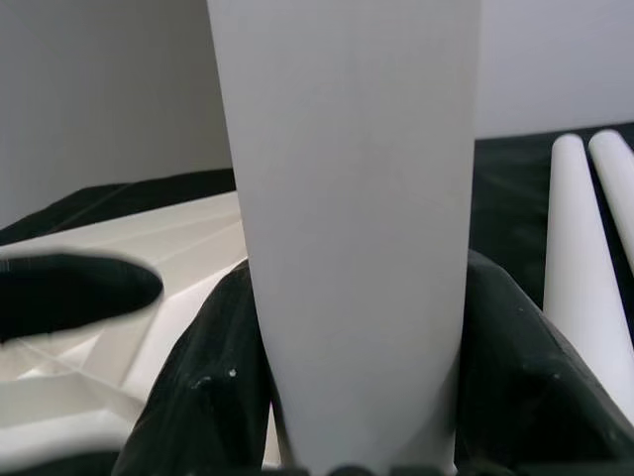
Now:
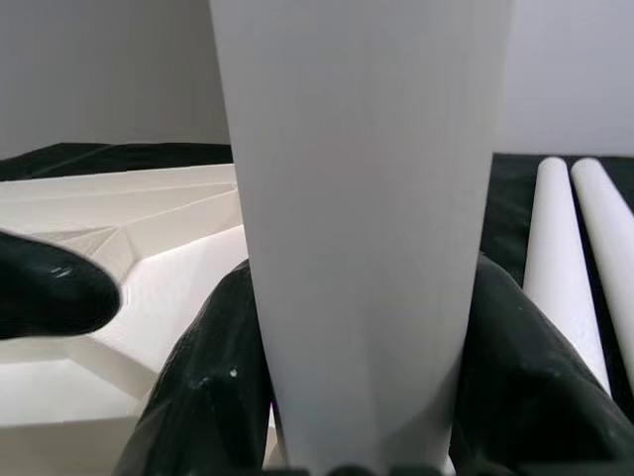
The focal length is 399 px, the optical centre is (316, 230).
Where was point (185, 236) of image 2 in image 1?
[204, 269]
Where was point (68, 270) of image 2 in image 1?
moved
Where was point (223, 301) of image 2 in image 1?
on the gripper
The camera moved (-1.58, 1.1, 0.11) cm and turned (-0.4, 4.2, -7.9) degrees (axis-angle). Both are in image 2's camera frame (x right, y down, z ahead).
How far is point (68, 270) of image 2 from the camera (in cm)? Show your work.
Same point in image 1: it moved, so can't triangulate
Estimated depth ≈ 9.6 cm
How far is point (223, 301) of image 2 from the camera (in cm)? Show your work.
Same point in image 1: it moves with the camera, so can't triangulate
Estimated depth ≈ 6.7 cm
